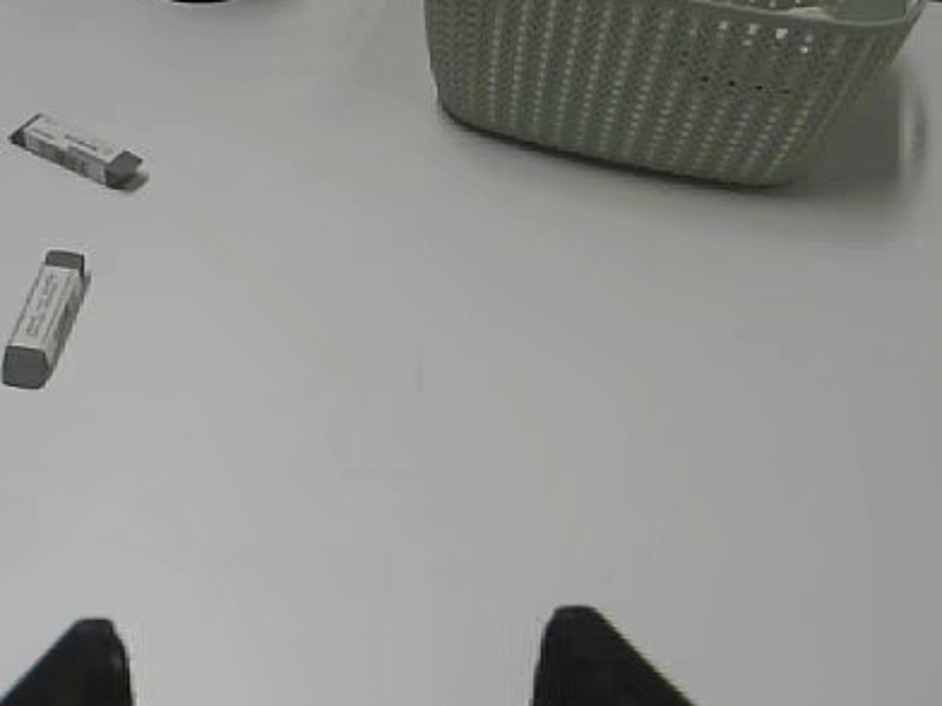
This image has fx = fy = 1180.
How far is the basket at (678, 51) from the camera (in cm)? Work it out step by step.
True span ≈ 18.3 cm
Opposite edges: (431, 57), (892, 57)
Apparent span = 892 − 431 = 461 px
Depth = focal length × true span / apparent span = 1180 × 18.3 / 461 = 46.8 cm
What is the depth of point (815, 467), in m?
0.420
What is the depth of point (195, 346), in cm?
44.5
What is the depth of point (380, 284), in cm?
46.9
